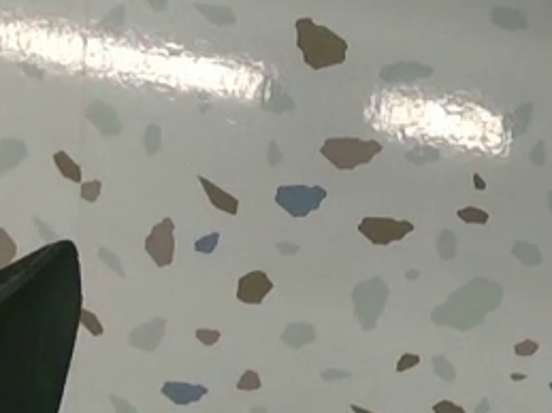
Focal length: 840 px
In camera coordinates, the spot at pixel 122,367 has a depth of 35.4 centimetres.
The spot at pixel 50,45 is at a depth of 30.8 centimetres.
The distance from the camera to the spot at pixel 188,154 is 30.8 centimetres.
